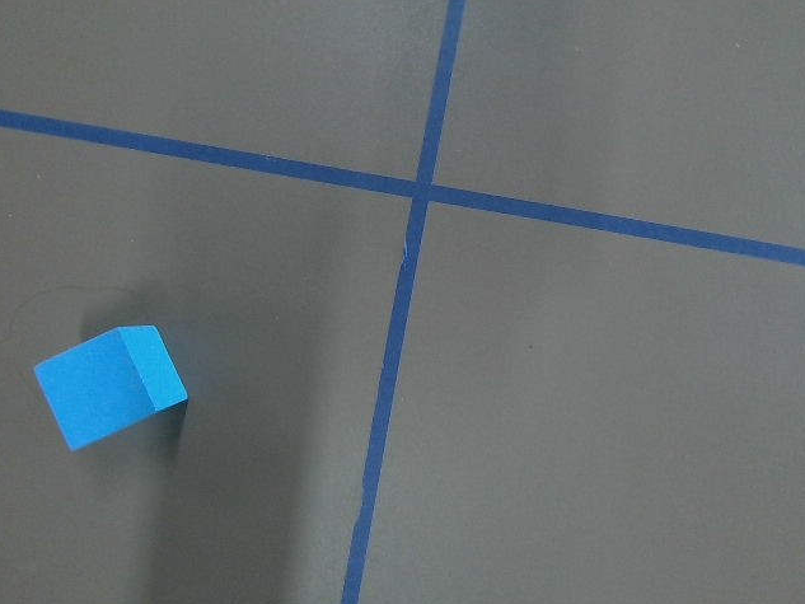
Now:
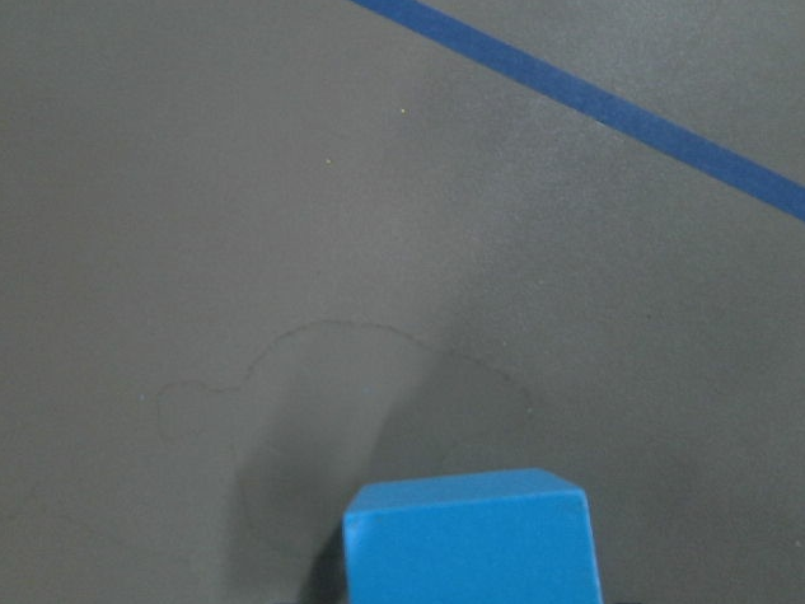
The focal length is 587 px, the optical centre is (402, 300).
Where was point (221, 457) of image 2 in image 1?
[9, 359]
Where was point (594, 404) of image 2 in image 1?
[166, 273]
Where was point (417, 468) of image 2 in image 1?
[97, 330]
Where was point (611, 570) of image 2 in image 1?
[196, 341]
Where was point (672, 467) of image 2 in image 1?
[208, 288]
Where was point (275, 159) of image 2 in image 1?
out of view
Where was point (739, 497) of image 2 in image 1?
[241, 290]
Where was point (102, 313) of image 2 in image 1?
out of view
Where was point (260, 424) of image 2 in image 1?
[20, 338]
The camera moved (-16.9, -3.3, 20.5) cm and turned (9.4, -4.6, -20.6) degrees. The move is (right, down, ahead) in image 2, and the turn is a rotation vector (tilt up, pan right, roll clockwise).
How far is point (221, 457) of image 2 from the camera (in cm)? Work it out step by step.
In image 1: (9, 359)
Lens distortion: small
Corrected for the turn = (9, 359) rotated by (-9.4, 4.6, 20.6) degrees = (57, 321)
Disparity in x = 57 - 221 = -164 px
Pixels from centre = 57 - 402 = -345 px
Depth = (focal length * move right - pixels from centre * move ahead) / disparity = (587 * (-16.9) - (-345) * 20.5) / (-164) = (-9920.3 - (-7072.5)) / (-164) = -2847.8 / (-164) = 17.4 cm
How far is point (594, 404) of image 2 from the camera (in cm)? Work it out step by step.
In image 1: (166, 273)
Lens distortion: small
Corrected for the turn = (166, 273) rotated by (-9.4, 4.6, 20.6) degrees = (226, 296)
Disparity in x = 226 - 594 = -368 px
Pixels from centre = 226 - 402 = -176 px
Depth = (focal length * move right - pixels from centre * move ahead) / disparity = (587 * (-16.9) - (-176) * 20.5) / (-368) = (-9920.3 - (-3608)) / (-368) = -6312.3 / (-368) = 17.2 cm
